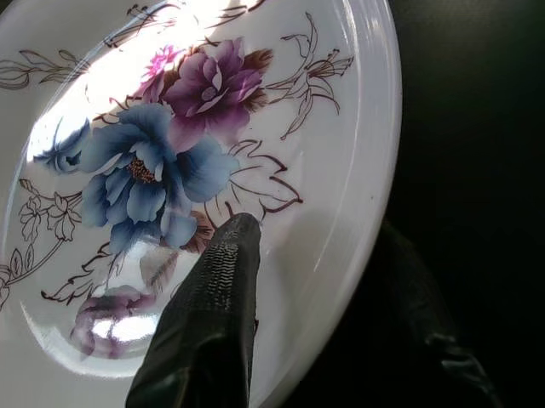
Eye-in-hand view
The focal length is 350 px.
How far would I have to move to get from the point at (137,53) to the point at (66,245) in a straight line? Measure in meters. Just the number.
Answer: 0.095
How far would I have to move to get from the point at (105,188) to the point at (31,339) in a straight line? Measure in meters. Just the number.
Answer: 0.068
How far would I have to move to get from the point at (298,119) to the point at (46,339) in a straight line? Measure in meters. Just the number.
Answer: 0.133
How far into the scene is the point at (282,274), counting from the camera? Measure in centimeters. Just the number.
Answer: 10.0
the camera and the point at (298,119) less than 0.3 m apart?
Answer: Yep
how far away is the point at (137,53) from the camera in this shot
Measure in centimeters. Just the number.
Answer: 16.5
